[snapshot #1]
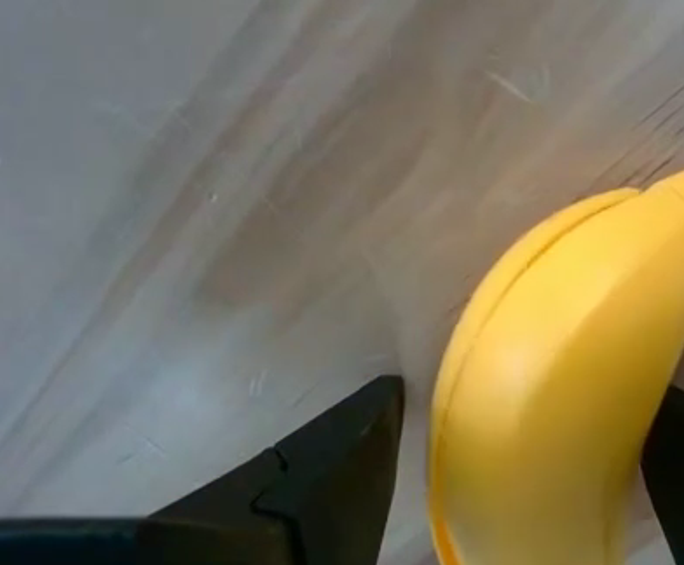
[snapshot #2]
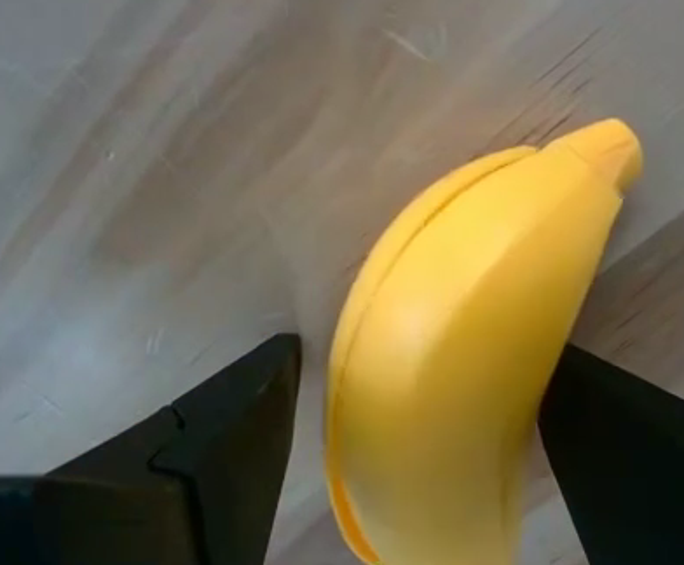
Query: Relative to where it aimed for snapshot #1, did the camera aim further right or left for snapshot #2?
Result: Right.
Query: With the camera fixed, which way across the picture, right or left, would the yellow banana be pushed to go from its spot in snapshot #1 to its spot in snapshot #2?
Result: Left.
